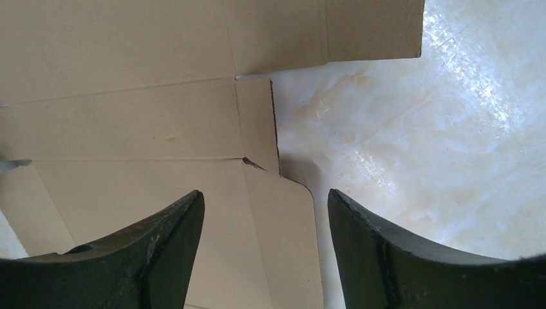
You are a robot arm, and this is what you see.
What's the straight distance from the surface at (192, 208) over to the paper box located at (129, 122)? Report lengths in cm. 15.6
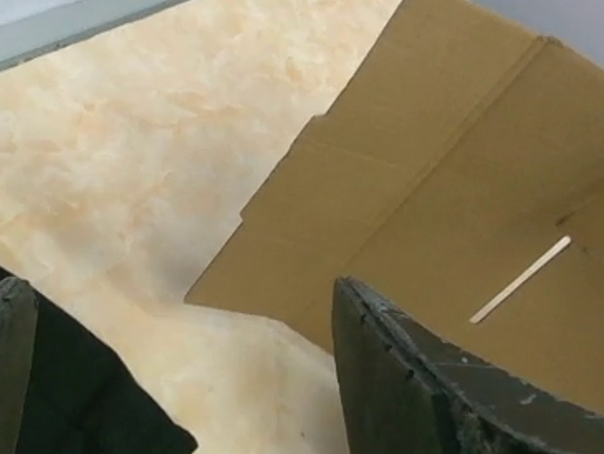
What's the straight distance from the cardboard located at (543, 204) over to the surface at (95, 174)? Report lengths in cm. 21.0
